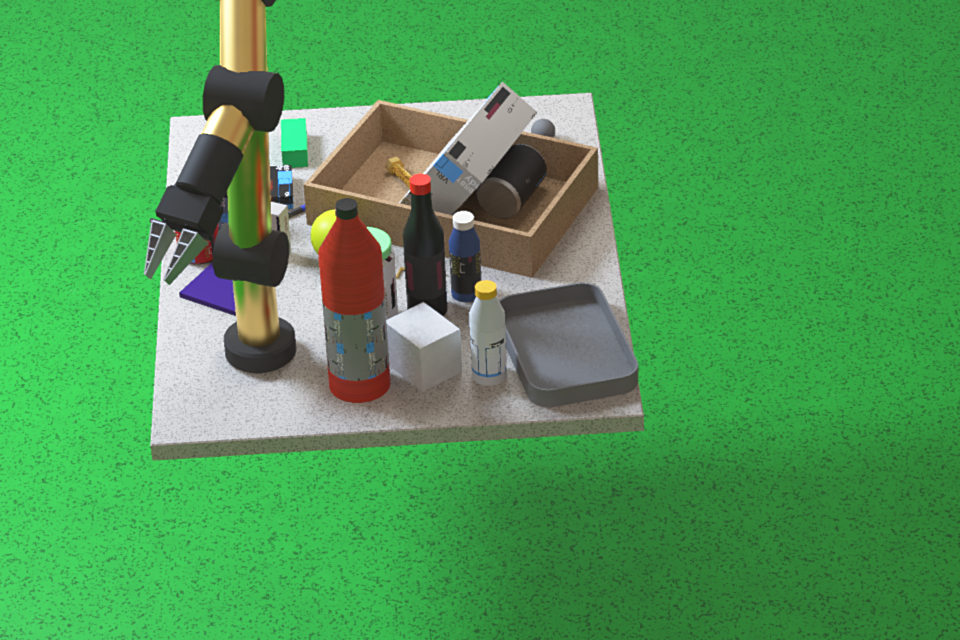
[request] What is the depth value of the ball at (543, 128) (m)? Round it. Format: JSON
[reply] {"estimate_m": 4.5}
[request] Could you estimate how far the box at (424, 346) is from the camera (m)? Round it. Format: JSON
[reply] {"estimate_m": 4.0}
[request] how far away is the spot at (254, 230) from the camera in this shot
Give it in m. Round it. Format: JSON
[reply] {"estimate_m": 4.0}
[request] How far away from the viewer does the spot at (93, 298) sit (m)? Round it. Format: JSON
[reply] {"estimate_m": 5.5}
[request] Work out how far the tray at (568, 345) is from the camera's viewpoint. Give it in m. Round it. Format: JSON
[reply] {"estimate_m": 4.1}
